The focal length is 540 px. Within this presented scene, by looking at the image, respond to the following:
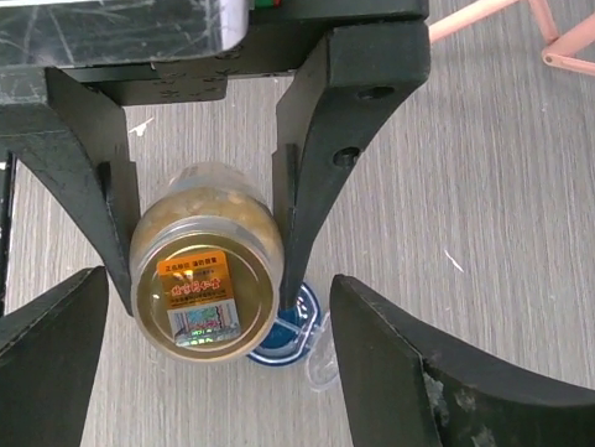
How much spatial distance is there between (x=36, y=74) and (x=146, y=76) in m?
0.05

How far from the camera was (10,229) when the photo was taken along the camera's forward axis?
1.316 ft

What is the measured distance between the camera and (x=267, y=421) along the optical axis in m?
0.42

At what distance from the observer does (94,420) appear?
393 mm

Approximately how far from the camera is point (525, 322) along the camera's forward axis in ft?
1.62

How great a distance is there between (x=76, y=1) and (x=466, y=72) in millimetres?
515

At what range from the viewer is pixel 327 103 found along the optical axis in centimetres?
12.3

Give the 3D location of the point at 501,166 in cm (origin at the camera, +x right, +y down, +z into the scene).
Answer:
(18.3, -5.2, 51.6)

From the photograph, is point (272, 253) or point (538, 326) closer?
point (272, 253)

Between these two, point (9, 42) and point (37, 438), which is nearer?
point (9, 42)

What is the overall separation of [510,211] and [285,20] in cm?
44.5

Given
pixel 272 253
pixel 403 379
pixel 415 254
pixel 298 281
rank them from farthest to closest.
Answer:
pixel 415 254 → pixel 298 281 → pixel 272 253 → pixel 403 379

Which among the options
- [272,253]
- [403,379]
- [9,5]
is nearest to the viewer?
[9,5]

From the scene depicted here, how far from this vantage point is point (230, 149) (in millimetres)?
456

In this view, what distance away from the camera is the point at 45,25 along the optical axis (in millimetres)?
60

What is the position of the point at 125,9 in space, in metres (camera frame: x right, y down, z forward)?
(-0.020, -0.025, 0.059)

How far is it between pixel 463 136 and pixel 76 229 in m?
0.35

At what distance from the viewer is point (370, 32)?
0.11 metres

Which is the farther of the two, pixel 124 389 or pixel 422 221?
pixel 422 221

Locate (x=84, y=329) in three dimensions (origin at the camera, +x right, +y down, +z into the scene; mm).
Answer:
(-50, 25, 121)

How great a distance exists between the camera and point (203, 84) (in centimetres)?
17.0

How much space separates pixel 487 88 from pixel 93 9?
51.9cm

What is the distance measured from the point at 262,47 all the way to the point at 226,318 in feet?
0.23
